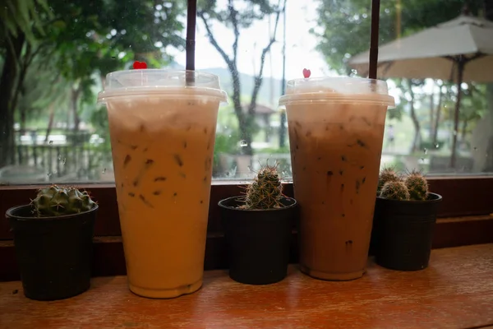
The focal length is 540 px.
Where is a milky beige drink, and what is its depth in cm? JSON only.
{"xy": [163, 173], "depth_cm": 41.6}
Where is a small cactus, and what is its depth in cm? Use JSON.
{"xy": [61, 201], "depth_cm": 41.9}
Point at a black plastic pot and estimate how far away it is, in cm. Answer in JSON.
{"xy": [52, 252], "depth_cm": 41.1}
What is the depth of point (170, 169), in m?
0.416
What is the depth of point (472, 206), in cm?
61.0
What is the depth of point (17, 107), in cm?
52.6
